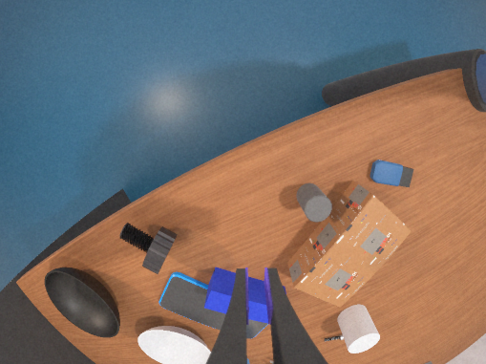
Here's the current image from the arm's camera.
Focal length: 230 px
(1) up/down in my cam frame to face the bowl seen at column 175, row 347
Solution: Down, as the camera sees it.
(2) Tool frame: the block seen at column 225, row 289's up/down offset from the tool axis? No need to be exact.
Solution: 87 millimetres down in the tool frame.
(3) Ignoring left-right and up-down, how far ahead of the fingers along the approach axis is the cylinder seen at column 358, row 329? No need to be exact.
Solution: Looks like 66 millimetres.
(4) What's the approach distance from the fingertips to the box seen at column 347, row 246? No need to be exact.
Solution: Something like 66 millimetres.
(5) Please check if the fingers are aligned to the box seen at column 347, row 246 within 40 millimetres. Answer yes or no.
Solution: No
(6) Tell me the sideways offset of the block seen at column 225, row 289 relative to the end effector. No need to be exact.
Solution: 27 millimetres left, roughly.
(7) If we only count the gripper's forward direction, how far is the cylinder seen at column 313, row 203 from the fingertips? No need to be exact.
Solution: 74 millimetres more.
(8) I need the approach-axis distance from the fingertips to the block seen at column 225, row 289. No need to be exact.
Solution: 78 millimetres.
